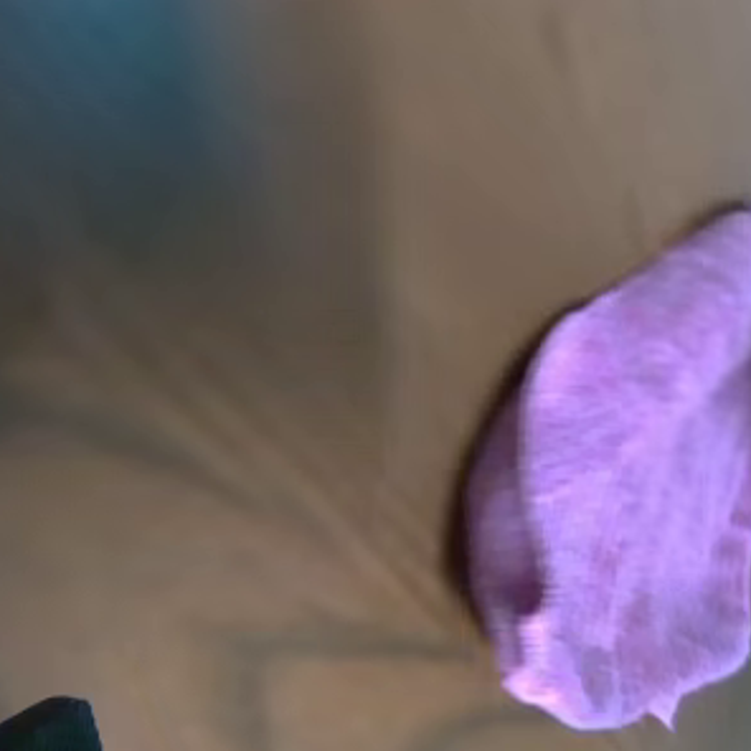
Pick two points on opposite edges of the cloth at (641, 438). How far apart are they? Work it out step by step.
Physical size: about 21.7 cm
Endpoints: (569, 723), (693, 234)
Size in pixels = sqrt((693 - 569)^2 + (723 - 234)^2) = 504 px
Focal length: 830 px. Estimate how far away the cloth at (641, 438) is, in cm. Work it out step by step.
Distance = focal length * physical size / size in pixels = 830 * 21.7 / 504 = 35.7 cm
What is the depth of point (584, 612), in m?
0.338
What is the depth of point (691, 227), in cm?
37.7
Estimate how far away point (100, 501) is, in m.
0.178
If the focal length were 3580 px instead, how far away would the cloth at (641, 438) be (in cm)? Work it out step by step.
Distance = focal length * physical size / size in pixels = 3580 * 21.7 / 504 = 154.1 cm
